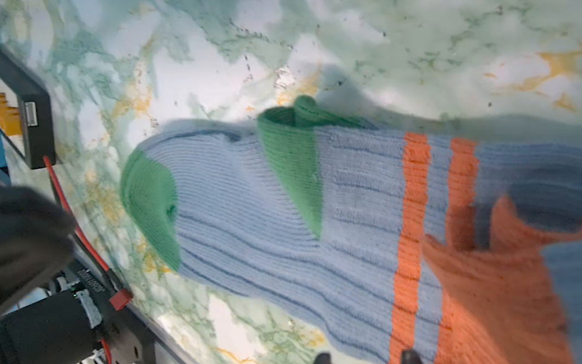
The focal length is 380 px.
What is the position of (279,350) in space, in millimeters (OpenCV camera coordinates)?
(-4, 88, 219)

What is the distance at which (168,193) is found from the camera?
0.242m

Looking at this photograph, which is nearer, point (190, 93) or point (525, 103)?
point (525, 103)

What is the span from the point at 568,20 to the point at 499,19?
0.059ft

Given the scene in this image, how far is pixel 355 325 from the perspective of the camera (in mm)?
155

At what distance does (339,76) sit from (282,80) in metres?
0.032

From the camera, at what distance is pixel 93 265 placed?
0.404 m

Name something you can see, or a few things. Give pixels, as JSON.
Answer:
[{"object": "leg", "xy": [493, 297]}]

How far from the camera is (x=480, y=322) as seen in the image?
0.096m

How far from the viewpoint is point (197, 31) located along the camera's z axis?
20.2cm

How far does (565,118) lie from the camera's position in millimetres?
92

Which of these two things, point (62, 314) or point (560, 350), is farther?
point (62, 314)

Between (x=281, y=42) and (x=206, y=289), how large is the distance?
164mm

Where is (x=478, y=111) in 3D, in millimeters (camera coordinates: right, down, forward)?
(59, -21, 108)

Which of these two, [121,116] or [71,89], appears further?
[71,89]

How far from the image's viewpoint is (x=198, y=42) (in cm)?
20.4

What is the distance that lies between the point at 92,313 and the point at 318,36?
0.341 m

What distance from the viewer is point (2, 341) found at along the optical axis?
34.9 centimetres
